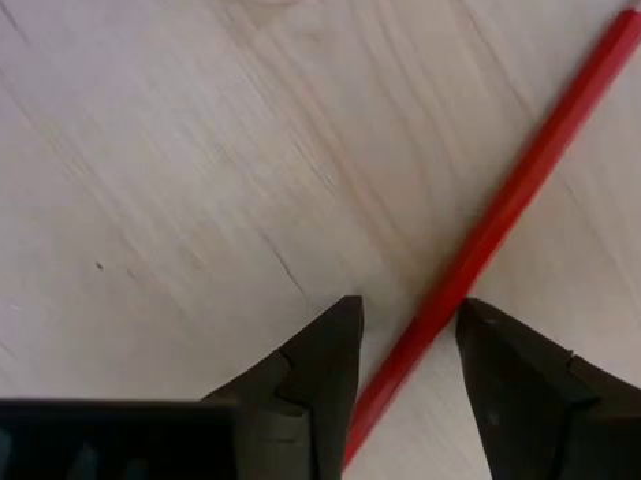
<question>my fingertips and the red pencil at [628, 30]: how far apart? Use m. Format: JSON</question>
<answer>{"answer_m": 0.074}</answer>
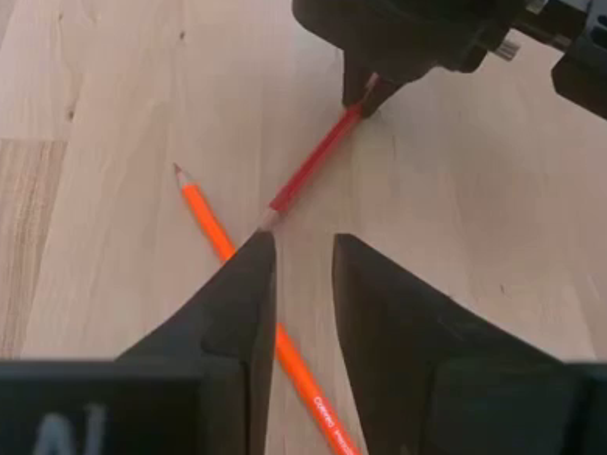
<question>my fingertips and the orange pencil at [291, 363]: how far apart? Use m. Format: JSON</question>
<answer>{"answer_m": 0.107}</answer>
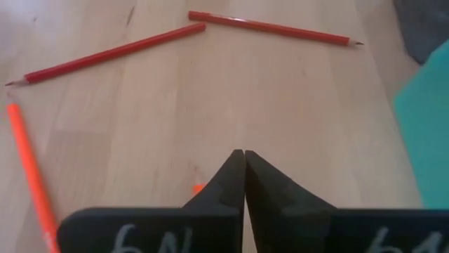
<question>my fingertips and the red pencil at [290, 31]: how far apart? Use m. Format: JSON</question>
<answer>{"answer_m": 0.170}</answer>
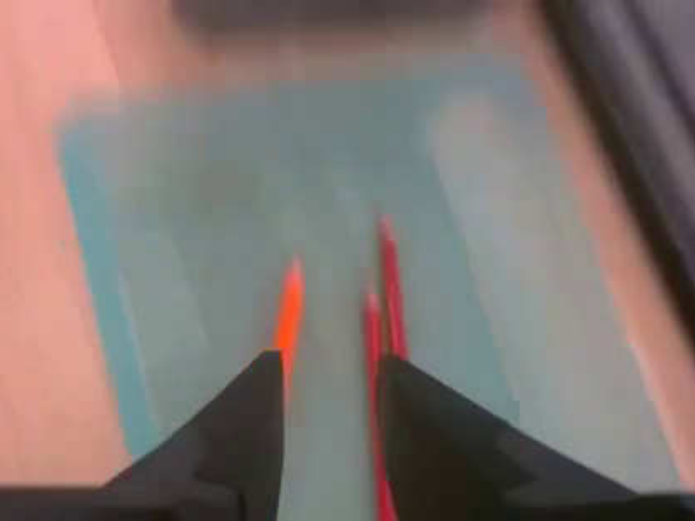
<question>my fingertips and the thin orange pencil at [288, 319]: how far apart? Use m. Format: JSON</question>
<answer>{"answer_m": 0.135}</answer>
